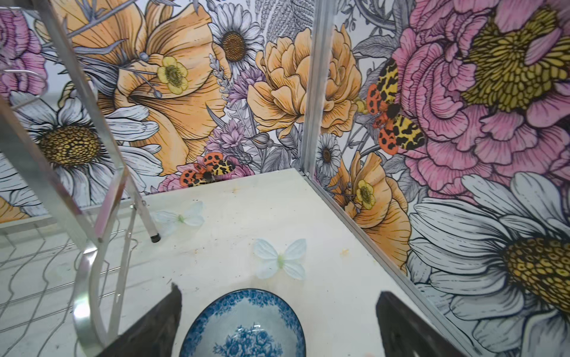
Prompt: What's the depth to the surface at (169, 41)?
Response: about 39.8cm

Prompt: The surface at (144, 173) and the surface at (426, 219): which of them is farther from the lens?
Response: the surface at (144, 173)

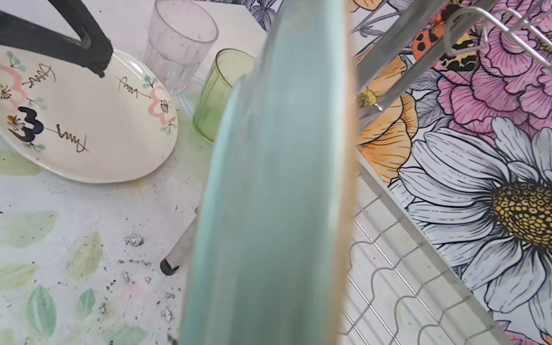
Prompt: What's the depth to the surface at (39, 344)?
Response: about 21.8cm

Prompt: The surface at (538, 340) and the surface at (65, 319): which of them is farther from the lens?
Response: the surface at (538, 340)

